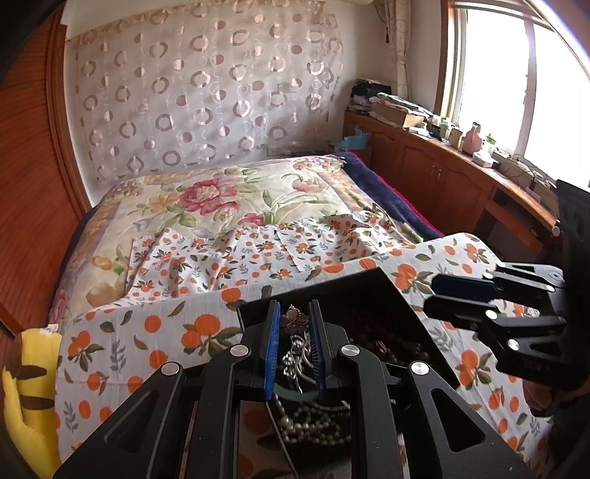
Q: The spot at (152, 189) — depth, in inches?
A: In this image, the depth of the spot at (152, 189) is roughly 37.2 in.
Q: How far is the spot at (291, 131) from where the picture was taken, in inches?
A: The z-distance from the camera to the spot at (291, 131) is 71.6 in.
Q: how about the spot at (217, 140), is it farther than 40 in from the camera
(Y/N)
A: Y
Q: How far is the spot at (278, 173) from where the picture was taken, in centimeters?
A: The distance between the lens and the spot at (278, 173) is 109.5 cm.
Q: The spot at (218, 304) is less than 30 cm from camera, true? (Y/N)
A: Y
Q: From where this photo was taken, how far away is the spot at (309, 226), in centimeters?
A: The camera sees the spot at (309, 226) at a depth of 77.2 cm.
